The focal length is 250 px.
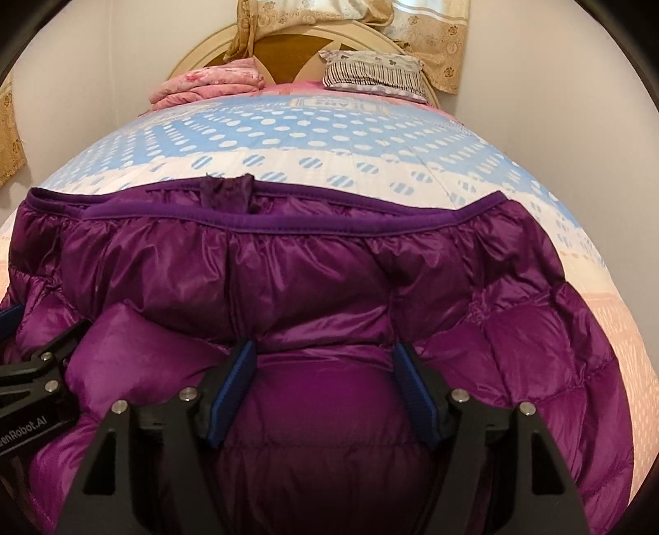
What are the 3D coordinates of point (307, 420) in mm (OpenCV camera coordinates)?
(-4, 44, 72)

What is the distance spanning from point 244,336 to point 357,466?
2.72 inches

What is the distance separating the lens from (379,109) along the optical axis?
633mm

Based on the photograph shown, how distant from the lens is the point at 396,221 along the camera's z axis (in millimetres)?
111

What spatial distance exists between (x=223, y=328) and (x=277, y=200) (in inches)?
2.63

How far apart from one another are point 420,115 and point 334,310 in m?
0.856

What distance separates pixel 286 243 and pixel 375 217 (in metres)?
0.042

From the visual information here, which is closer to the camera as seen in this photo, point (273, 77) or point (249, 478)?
point (249, 478)

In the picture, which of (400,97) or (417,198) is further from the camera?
(400,97)

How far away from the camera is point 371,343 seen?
0.109 meters

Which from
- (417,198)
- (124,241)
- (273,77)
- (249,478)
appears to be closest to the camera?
(249,478)

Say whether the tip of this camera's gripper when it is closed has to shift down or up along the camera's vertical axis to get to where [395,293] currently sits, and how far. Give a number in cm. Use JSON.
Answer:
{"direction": "up", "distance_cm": 3.1}

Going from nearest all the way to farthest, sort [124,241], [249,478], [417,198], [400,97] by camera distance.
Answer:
[249,478], [124,241], [417,198], [400,97]

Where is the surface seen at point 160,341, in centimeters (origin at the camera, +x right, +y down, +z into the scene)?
(-6.5, 2.4, 8.6)

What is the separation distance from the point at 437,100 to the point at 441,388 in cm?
176.2

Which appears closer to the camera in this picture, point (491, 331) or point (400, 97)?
point (491, 331)

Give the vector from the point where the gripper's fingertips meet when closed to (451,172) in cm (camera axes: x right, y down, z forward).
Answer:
(18.8, -19.6, 18.3)

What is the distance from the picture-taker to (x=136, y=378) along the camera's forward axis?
2.74 inches

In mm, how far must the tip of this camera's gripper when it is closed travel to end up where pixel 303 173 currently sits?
207

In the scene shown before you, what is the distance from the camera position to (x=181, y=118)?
1.807ft

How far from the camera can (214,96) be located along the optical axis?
0.843m

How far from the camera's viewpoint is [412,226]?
0.113m

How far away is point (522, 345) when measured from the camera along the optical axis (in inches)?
3.53

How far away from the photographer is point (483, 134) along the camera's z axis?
130.0 cm

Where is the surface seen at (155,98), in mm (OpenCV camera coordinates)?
(-823, -908, 803)

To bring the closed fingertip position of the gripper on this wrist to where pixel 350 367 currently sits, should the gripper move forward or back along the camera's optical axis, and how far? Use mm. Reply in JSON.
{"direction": "back", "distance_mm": 33}

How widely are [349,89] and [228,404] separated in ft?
4.356
